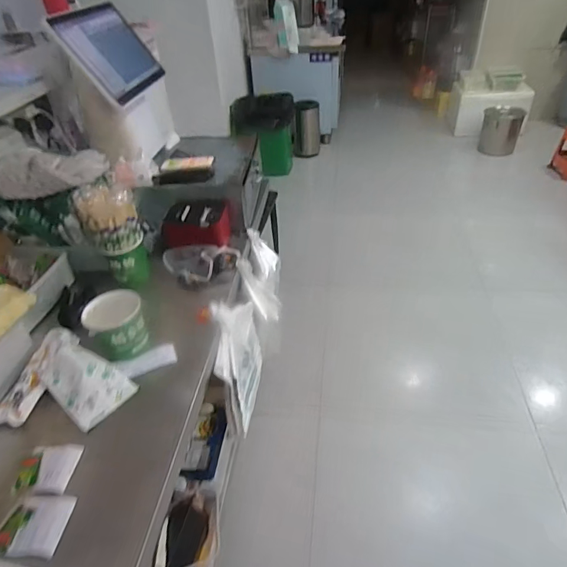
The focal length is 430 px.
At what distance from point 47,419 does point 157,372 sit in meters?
0.23

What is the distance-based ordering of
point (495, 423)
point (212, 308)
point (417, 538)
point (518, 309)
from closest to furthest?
point (212, 308)
point (417, 538)
point (495, 423)
point (518, 309)

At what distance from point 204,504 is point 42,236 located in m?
0.77

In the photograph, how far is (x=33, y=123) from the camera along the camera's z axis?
3.764ft

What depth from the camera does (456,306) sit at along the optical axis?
2096mm

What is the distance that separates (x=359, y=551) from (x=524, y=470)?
66.3 cm

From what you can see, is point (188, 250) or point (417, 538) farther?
point (417, 538)

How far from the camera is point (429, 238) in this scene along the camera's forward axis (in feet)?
8.31

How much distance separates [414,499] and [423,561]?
23.2cm

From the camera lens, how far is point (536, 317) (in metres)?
1.93

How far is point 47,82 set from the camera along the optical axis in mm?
1158

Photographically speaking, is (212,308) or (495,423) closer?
(212,308)

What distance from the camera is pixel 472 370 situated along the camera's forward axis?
187.1 centimetres

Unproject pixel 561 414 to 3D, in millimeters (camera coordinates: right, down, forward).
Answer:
(1068, 506, 1620)

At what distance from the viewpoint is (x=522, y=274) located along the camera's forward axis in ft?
7.11

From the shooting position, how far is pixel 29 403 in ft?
2.53

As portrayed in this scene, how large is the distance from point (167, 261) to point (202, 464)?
0.63 m

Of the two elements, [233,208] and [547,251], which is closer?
[233,208]

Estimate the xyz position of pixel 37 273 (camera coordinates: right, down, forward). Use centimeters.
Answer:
(-59.0, -2.2, 103.2)

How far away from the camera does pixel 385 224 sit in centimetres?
270.9

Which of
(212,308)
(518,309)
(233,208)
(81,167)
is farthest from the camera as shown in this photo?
(518,309)

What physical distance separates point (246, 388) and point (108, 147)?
0.78 meters

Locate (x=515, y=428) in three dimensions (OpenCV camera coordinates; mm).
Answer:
(880, 553, 1596)
